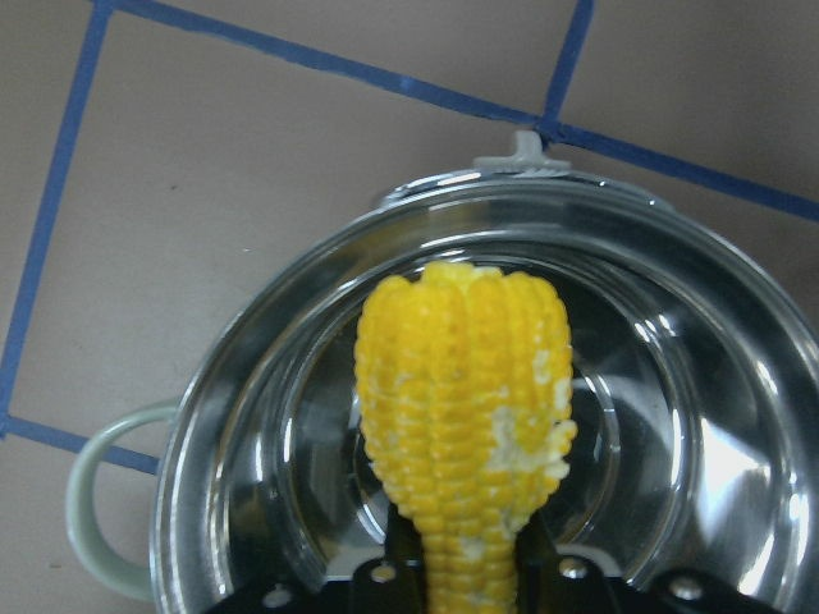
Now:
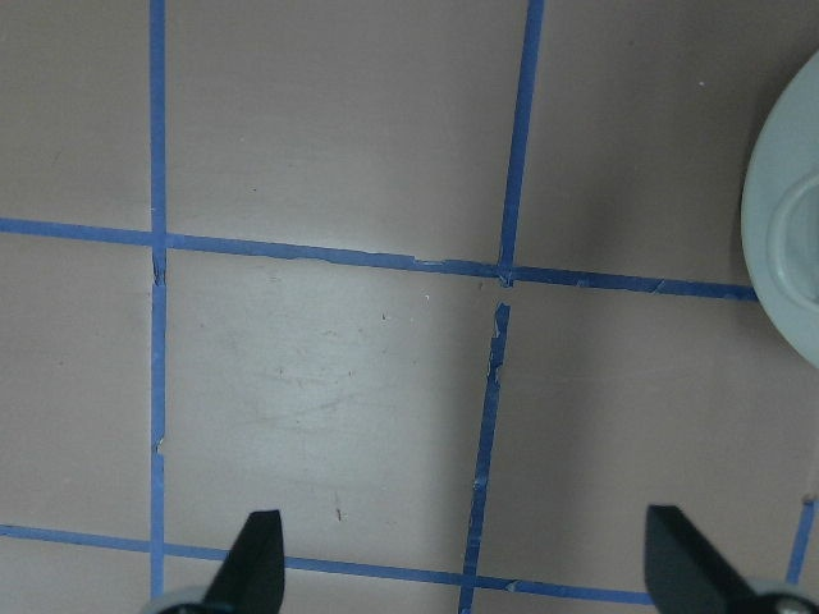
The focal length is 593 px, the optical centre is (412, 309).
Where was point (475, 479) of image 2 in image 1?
out of view
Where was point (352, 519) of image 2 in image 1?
out of view
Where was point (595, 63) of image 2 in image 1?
[126, 203]
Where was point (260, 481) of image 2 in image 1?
out of view
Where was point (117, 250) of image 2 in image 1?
out of view
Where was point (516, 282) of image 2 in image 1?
[10, 433]
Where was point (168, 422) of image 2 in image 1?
out of view
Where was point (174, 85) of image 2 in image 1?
out of view
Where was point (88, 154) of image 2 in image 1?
out of view
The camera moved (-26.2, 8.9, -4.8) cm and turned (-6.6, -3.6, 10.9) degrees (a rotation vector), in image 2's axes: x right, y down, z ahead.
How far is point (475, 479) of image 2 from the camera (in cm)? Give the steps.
Same point in image 1: out of view, so can't triangulate
Depth by eye ≈ 43.4 cm
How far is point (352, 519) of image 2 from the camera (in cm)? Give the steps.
Same point in image 1: out of view, so can't triangulate
Depth by eye ≈ 44.5 cm
